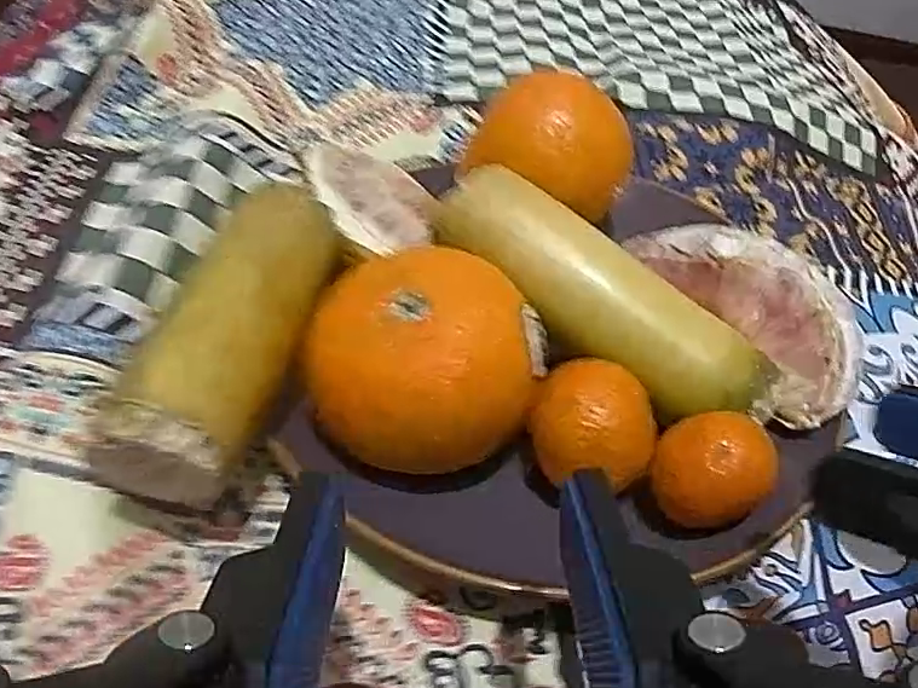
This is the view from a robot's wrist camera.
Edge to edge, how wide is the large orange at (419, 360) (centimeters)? 5.7 centimeters
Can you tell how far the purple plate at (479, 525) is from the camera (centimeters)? 18.6 centimeters
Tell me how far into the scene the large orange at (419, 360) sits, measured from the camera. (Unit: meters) 0.179 meters
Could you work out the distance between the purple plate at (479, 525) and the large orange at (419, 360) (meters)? 0.047 meters
